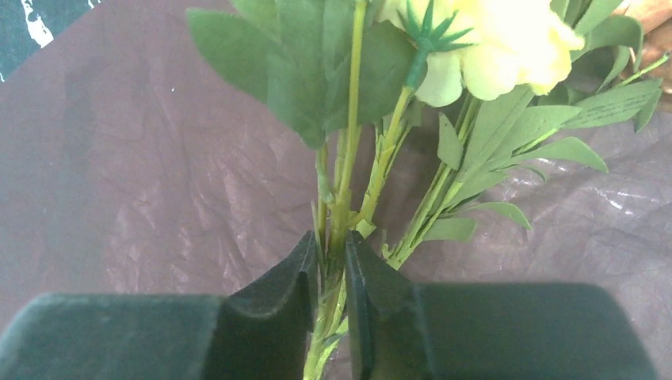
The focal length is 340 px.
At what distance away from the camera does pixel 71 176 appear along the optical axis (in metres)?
0.239

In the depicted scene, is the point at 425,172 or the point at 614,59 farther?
the point at 425,172

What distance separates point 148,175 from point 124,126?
0.035 metres

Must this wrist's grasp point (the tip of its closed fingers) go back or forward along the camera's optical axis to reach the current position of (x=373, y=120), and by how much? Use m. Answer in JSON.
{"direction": "back", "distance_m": 0.031}

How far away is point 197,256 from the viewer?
22.3 cm

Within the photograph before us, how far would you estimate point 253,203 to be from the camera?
0.679 feet

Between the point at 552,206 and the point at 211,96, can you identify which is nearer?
the point at 552,206

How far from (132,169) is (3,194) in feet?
0.412

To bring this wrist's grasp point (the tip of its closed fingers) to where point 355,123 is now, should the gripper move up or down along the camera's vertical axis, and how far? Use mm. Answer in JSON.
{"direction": "up", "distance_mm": 41}

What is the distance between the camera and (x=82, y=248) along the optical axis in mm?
248

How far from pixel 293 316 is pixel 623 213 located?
0.174 m

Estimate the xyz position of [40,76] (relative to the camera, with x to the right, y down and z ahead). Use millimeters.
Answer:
(-203, -80, 233)

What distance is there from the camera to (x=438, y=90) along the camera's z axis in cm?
11.7

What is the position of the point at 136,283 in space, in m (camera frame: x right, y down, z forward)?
(-0.142, 0.063, 0.241)

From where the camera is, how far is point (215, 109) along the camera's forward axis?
203mm

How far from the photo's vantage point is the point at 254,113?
0.197m

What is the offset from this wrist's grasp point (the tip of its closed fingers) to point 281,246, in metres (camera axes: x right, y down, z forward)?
(-0.025, 0.014, 0.058)

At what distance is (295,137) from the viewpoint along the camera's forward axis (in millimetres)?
193

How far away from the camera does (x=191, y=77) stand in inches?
8.02

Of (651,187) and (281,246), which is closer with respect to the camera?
(651,187)

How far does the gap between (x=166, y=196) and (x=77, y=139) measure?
0.079 metres

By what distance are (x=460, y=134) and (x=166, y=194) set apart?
18.1 cm

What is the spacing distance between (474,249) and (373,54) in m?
0.120

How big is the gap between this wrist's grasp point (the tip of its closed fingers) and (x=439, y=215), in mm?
56

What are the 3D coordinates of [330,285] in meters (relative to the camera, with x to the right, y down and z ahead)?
(-0.002, 0.038, 0.144)

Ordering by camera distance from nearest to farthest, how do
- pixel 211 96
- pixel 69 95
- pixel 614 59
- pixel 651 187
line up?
pixel 614 59 → pixel 651 187 → pixel 211 96 → pixel 69 95

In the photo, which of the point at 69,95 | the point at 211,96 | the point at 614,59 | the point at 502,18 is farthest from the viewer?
the point at 69,95
